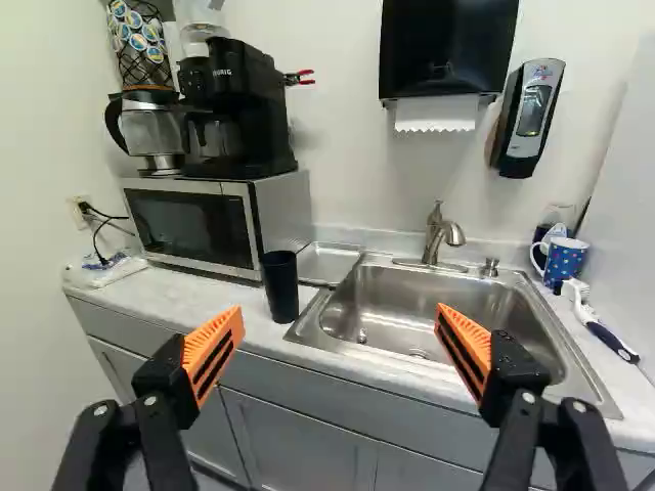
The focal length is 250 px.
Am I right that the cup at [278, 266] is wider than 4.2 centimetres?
Yes.
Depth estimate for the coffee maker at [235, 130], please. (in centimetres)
Approximately 75.5 centimetres.
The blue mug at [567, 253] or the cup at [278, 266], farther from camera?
The blue mug.
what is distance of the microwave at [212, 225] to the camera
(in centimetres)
Approximately 72.0 centimetres.
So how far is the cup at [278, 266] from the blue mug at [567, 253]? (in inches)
Approximately 30.9 inches.
